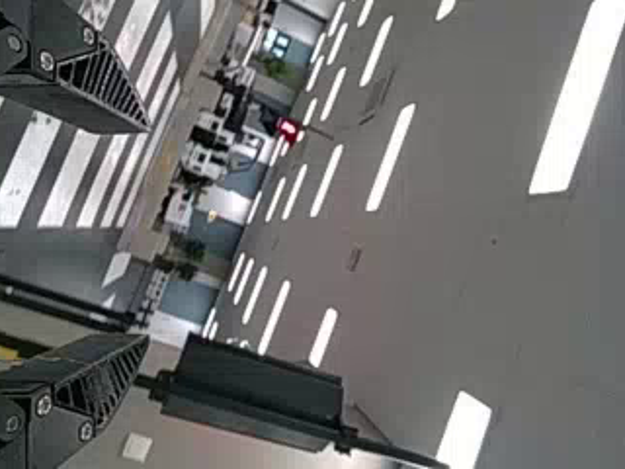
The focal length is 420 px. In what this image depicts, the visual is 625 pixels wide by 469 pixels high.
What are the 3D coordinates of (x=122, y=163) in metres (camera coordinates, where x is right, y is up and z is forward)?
(-1.975, 0.741, 4.292)

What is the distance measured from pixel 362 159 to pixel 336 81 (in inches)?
133.96

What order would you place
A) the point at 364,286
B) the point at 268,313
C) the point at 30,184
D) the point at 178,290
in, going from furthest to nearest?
the point at 178,290 > the point at 268,313 > the point at 364,286 > the point at 30,184

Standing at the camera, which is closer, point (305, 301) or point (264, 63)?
point (305, 301)

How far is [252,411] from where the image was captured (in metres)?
1.607

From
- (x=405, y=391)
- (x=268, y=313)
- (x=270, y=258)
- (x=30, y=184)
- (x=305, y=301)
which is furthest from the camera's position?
(x=270, y=258)

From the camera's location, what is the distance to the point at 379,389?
124.04 inches

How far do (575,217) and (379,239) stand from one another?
2.082 metres

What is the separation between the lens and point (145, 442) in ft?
7.032

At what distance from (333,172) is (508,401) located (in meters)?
4.714

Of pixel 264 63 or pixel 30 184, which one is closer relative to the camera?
pixel 30 184

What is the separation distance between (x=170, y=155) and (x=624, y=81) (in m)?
5.285

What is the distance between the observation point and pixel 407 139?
4.428m

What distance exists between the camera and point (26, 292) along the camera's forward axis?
2309 millimetres

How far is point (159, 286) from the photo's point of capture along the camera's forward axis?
30.445 feet

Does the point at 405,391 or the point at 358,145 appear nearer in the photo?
the point at 405,391

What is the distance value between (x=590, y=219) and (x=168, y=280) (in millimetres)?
8946

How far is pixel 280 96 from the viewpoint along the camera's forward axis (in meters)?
10.087

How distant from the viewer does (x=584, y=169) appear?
86.24 inches

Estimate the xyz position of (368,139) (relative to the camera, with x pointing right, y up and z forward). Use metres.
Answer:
(0.722, 1.240, 5.547)

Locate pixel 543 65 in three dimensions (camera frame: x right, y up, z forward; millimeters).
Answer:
(1523, 1116, 2819)

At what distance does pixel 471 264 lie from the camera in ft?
8.954

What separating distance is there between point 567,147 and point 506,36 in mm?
1498
